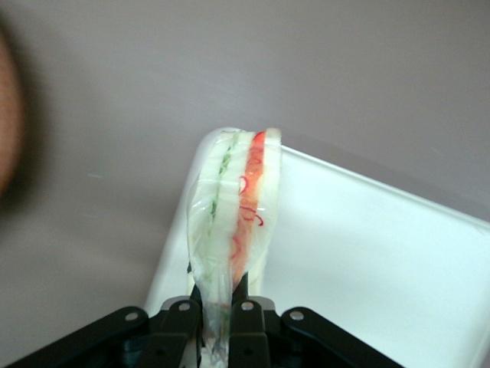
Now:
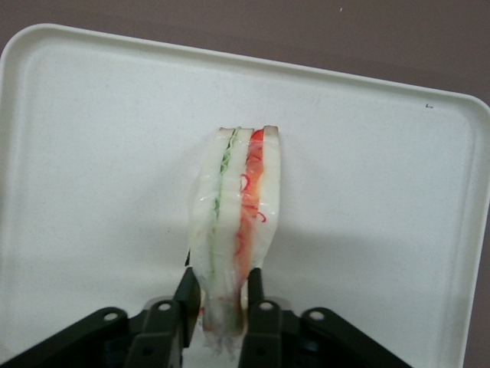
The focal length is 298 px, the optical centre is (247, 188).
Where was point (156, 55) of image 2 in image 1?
[311, 162]
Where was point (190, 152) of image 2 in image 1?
[317, 234]
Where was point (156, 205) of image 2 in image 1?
[285, 265]
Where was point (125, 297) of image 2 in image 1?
hidden
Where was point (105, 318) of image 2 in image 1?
on the gripper
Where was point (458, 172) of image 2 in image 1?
out of view
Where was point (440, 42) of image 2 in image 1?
out of view
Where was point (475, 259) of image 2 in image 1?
out of view
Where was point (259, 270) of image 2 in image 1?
on the gripper
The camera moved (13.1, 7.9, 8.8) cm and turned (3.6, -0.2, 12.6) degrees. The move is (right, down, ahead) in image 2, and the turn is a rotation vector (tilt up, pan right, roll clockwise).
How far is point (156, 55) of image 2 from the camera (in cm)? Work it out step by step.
In image 1: (311, 162)
Lens distortion: small
With the camera's turn undone = (311, 162) rotated by (-3.6, 0.2, -12.6) degrees = (307, 167)
Parallax in x = 307 - 156 = 151 px
Pixels from centre = 307 - 247 = 60 px
Depth = (focal length * move right - pixels from centre * move ahead) / parallax = (298 * 13.1 - 60 * 8.8) / 151 = (3903.8 - 528) / 151 = 3375.8 / 151 = 22.4 cm
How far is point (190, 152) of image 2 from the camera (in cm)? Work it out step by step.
In image 1: (317, 234)
Lens distortion: small
With the camera's turn undone = (317, 234) rotated by (-3.6, 0.2, -12.6) degrees = (329, 237)
Parallax in x = 329 - 190 = 139 px
Pixels from centre = 329 - 247 = 82 px
Depth = (focal length * move right - pixels from centre * move ahead) / parallax = (298 * 13.1 - 82 * 8.8) / 139 = (3903.8 - 721.6) / 139 = 3182.2 / 139 = 22.9 cm
